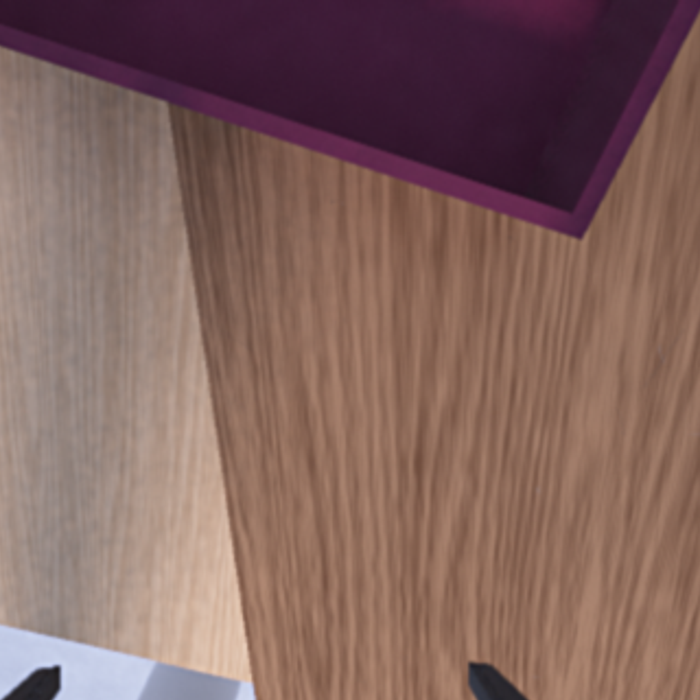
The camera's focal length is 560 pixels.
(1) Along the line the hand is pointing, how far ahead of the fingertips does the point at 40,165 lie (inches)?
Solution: 3.5
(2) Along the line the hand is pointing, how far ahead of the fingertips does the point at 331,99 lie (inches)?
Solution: 2.5
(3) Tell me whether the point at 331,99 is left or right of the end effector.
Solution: right
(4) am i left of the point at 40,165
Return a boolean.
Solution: False
